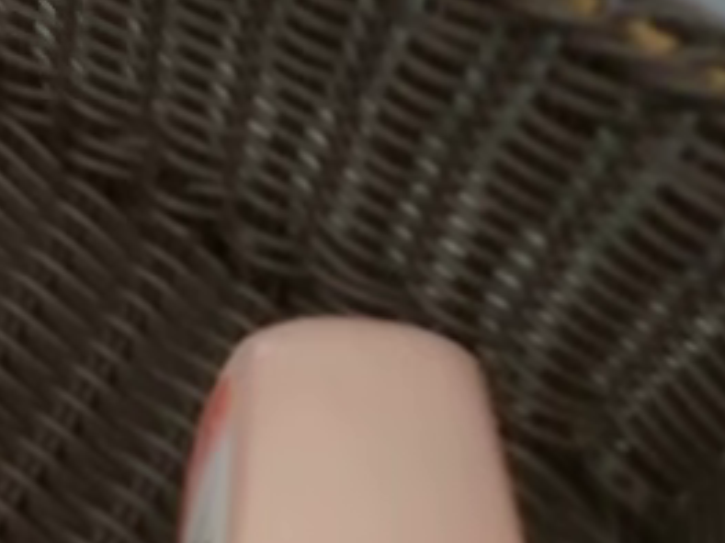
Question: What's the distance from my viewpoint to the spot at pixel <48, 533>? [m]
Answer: about 0.296m

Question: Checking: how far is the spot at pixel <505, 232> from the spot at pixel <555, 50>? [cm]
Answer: about 4.3cm

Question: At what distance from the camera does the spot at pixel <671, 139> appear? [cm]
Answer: about 24.9cm

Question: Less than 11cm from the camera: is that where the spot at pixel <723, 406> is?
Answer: no

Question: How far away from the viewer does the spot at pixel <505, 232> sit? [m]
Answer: about 0.282m

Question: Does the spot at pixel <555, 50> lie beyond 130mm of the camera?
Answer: yes

